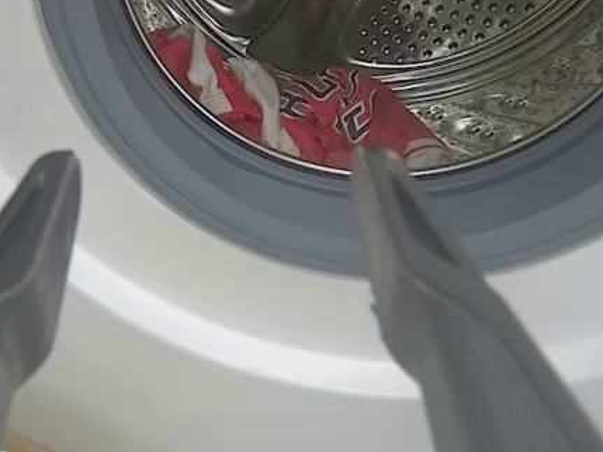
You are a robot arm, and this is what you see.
Question: how far is point <113, 419> from point <170, 263> in real life
Report lengths in cm.
Answer: 15.1 centimetres

Question: how far away is point <117, 28> from the camera in this shot
Report lengths in cm.
Answer: 36.8 centimetres

Question: So how far away from us is point <170, 263> in this picture in cm?
Answer: 42.8 centimetres

